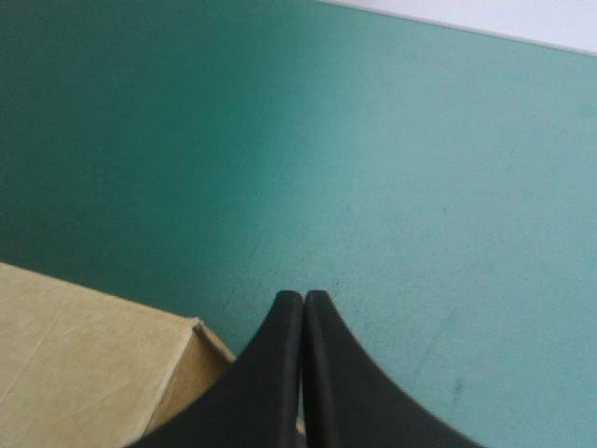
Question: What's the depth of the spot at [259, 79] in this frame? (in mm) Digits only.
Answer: 486

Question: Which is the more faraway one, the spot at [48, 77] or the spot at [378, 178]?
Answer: spot at [48, 77]

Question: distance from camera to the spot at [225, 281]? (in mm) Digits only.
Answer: 399

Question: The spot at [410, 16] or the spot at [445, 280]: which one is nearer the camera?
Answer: spot at [445, 280]

